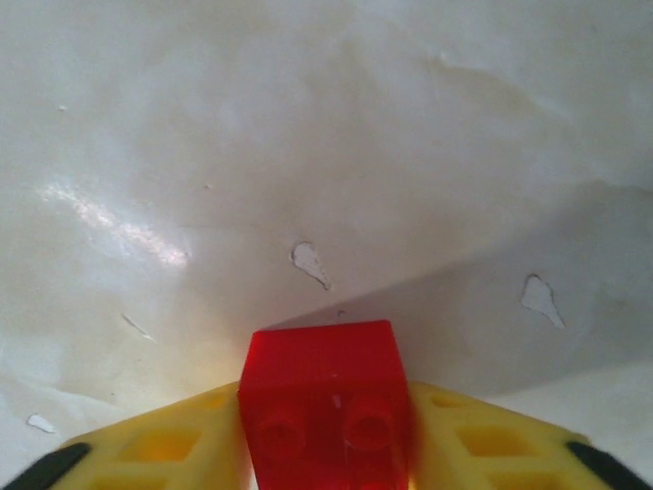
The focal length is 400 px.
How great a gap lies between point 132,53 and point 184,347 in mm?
61

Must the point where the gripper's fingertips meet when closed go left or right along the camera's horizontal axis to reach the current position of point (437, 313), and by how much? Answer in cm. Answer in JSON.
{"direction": "right", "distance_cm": 2.4}

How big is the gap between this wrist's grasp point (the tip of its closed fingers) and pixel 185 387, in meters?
0.035

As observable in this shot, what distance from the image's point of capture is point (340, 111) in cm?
7.4

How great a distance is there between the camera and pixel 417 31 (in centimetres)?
7.0

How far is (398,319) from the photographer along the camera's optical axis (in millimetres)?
90

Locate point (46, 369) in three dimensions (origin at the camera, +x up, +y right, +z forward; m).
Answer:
(-0.028, -0.066, 0.094)

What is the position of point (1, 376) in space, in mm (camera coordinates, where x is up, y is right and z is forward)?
(-30, -77, 94)

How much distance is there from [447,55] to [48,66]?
71 mm

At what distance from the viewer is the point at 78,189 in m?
0.079

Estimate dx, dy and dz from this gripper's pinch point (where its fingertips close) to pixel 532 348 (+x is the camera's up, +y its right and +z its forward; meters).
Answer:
(0.012, 0.048, 0.000)

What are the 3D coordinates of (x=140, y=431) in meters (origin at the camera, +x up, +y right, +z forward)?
(-0.031, -0.032, 0.069)

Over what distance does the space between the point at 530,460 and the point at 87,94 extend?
96 mm

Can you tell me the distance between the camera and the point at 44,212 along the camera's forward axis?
3.16 inches

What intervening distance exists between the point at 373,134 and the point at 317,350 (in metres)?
0.045

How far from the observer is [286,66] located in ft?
0.234

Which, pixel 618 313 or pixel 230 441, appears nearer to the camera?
pixel 230 441

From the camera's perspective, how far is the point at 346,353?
0.267ft

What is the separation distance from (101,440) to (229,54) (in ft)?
0.225

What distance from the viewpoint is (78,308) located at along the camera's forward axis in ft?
0.290

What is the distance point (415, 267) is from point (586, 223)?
0.119ft

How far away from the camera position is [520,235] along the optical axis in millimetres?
84

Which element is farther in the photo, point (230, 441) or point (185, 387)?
point (185, 387)
